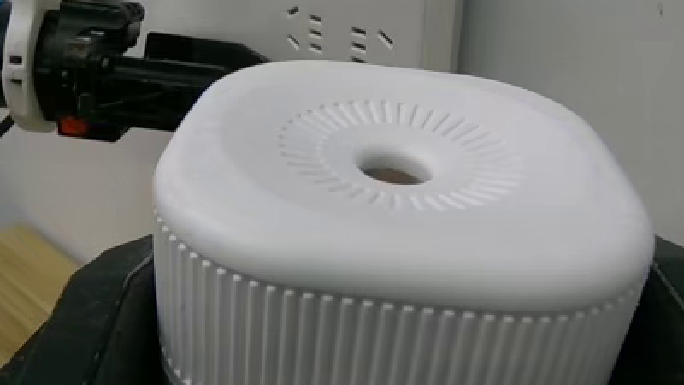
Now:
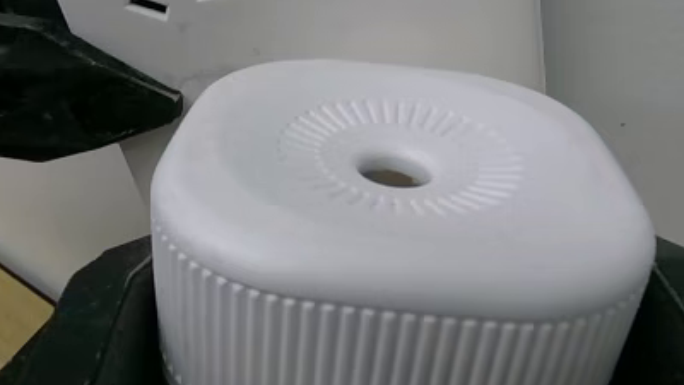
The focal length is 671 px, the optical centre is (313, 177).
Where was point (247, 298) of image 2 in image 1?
moved
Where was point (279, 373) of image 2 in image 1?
moved
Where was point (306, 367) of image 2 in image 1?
moved
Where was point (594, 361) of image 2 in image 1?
on the gripper
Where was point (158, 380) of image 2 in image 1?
on the gripper
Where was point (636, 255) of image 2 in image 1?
on the gripper
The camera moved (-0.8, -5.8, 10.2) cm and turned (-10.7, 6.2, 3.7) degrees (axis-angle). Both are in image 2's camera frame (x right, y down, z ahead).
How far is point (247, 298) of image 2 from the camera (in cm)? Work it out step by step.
In image 1: it moved, so can't triangulate
Estimated depth ~ 6.4 cm
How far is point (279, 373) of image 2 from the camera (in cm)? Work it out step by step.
In image 1: it moved, so can't triangulate
Estimated depth ~ 6.6 cm
